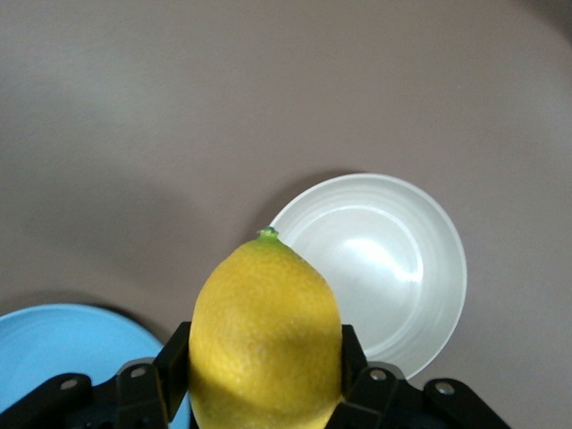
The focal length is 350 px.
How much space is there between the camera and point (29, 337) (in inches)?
11.14

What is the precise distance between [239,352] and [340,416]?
0.147ft

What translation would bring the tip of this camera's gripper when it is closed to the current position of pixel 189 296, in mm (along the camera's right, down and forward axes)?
(-78, 7, 142)

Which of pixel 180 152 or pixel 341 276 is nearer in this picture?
pixel 180 152

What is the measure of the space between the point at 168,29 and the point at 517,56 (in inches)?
12.80

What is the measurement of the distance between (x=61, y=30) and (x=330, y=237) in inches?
10.93

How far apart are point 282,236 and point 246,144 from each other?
86 mm

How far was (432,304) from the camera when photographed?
32.7 cm

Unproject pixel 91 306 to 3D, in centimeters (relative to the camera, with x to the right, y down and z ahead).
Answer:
(-16.8, 7.5, 29.4)

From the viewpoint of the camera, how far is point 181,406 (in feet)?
0.95

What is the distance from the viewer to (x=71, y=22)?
0.901 feet

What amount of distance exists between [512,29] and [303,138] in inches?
9.05

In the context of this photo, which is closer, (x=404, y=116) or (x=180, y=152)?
(x=180, y=152)

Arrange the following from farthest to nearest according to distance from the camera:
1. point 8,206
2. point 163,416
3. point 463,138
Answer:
point 463,138 > point 8,206 > point 163,416

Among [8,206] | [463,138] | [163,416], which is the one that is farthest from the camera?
[463,138]

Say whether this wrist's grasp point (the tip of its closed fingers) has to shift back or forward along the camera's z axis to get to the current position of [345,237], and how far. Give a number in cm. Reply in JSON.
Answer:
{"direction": "forward", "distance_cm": 15.0}

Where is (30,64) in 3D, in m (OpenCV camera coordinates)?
(-0.205, -0.122, 0.273)

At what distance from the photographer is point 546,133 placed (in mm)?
343

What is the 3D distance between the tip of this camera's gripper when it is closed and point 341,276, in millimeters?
165

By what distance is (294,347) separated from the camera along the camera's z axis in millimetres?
122

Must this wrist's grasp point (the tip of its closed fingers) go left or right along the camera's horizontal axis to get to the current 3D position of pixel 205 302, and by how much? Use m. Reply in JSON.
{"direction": "left", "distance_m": 0.023}

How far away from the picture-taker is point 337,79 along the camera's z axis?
30.9 cm

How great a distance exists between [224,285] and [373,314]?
22.6 centimetres

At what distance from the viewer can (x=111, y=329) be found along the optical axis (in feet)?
0.95

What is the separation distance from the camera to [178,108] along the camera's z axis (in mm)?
292

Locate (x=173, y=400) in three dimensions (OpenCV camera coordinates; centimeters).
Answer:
(-4.3, 6.8, 12.7)

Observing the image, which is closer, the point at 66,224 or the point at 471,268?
the point at 66,224
